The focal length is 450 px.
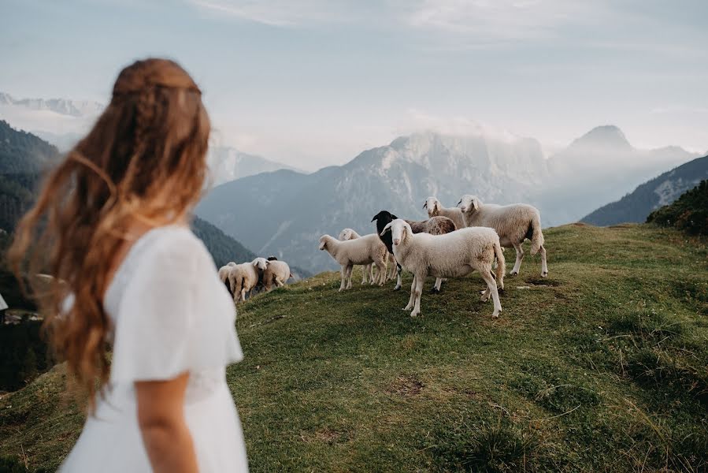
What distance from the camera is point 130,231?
196 centimetres

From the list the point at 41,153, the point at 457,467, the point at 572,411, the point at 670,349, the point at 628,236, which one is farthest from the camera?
the point at 628,236

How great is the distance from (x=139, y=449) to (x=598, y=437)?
7202 mm

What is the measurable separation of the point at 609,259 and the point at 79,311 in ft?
60.6

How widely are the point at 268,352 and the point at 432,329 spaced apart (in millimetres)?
4045

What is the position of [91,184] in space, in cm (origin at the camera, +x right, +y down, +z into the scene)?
(-116, -23, 202)

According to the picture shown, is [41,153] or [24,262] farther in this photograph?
[41,153]

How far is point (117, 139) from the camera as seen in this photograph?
2.00 meters

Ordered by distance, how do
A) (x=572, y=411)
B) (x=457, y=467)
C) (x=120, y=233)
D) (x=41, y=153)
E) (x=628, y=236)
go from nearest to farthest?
(x=120, y=233) < (x=41, y=153) < (x=457, y=467) < (x=572, y=411) < (x=628, y=236)

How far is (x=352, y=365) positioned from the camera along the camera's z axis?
31.1 ft

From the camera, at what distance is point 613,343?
31.9 ft

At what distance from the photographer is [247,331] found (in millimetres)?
13227

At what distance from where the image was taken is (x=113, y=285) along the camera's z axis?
1920mm

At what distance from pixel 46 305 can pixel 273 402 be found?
6.60 m

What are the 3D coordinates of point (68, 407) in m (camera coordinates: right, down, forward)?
(-6.49, 3.88, 10.34)

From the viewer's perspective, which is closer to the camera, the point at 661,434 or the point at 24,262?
the point at 24,262

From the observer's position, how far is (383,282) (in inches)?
632

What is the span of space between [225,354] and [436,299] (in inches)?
431

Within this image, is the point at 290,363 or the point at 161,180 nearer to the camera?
the point at 161,180

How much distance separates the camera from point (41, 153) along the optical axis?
95.5 inches

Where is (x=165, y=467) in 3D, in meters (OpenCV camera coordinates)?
(-0.79, 0.97, 1.91)

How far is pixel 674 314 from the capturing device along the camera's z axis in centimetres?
1131

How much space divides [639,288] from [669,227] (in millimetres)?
13004
